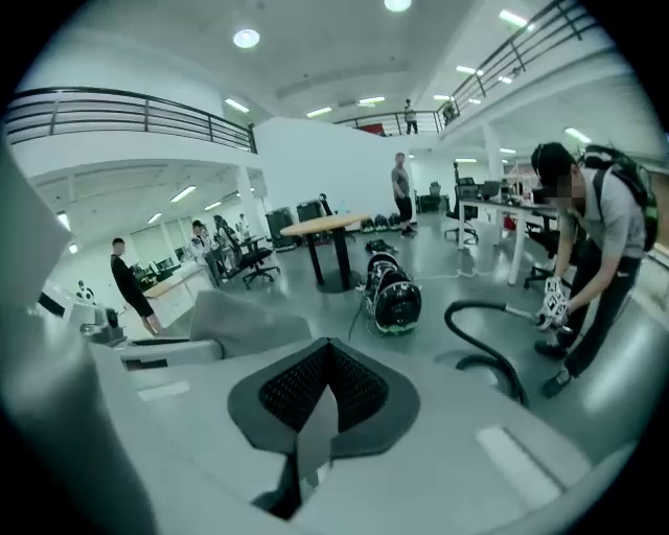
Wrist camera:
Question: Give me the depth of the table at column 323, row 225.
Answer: 51.1 inches

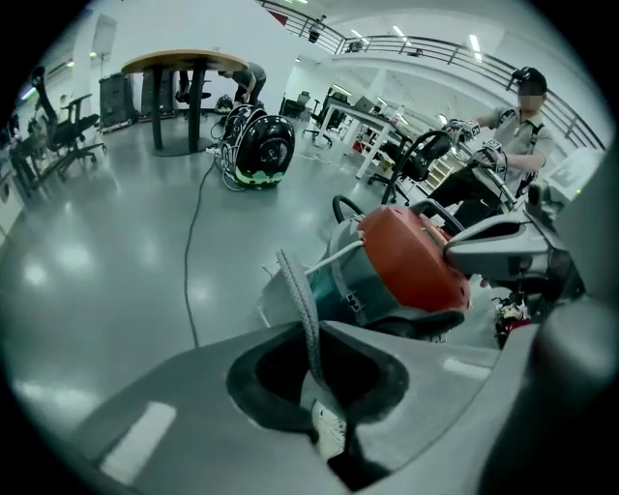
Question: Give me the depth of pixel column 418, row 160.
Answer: 48.0 inches

